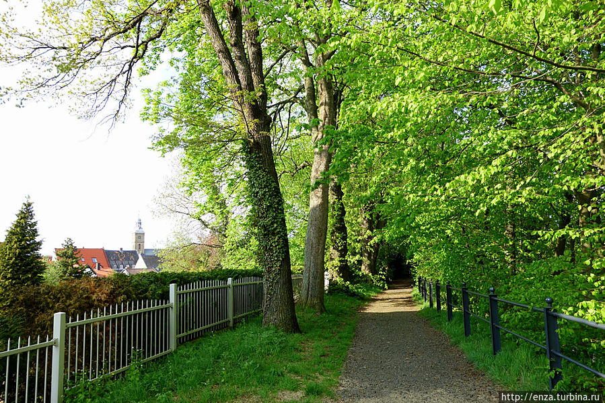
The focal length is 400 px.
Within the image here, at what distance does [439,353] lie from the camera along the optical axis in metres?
7.64

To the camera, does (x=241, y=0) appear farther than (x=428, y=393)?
Yes

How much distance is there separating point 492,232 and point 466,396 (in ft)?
20.6

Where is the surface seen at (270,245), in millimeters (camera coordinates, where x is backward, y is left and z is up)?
(-9461, 744, -1030)

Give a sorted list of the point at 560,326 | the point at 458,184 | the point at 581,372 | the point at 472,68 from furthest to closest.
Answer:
the point at 472,68, the point at 458,184, the point at 560,326, the point at 581,372

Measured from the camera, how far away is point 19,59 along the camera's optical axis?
8367 millimetres

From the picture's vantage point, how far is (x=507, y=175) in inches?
328

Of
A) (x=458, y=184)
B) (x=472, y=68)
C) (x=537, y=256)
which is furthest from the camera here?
(x=537, y=256)

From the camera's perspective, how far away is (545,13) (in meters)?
4.09

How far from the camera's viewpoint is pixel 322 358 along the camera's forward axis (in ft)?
24.3

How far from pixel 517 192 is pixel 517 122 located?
7.90ft

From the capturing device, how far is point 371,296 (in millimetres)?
21672

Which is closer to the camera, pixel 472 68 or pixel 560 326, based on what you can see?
pixel 560 326

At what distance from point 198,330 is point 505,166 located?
22.5 feet

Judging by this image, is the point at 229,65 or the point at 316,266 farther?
the point at 316,266

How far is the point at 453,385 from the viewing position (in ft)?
18.3

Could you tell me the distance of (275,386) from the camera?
560 centimetres

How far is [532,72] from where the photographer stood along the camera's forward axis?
336 inches

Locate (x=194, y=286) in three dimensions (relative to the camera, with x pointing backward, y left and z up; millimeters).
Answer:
(-8602, 2319, -1829)

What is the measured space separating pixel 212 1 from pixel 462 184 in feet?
25.1

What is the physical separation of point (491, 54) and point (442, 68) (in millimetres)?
1852

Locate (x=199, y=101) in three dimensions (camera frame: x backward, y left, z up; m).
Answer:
(-8.70, 2.23, 2.16)

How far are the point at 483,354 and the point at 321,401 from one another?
3210mm
